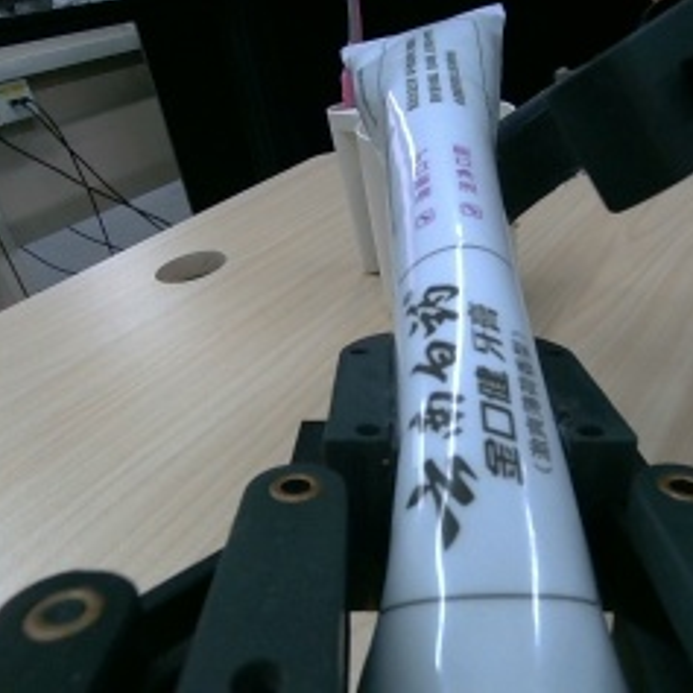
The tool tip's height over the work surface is 4.0 inches.
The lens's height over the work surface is 6.6 inches.
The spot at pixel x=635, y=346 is 0.0 inches above the work surface.
